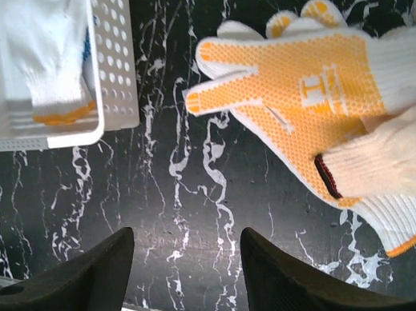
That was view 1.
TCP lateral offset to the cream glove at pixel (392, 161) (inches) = right 5.9
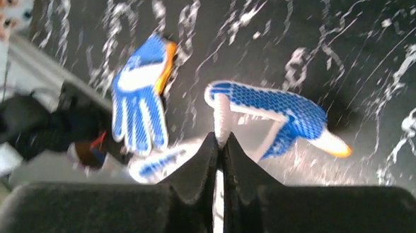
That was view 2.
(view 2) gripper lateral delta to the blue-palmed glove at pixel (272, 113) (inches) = right 1.5
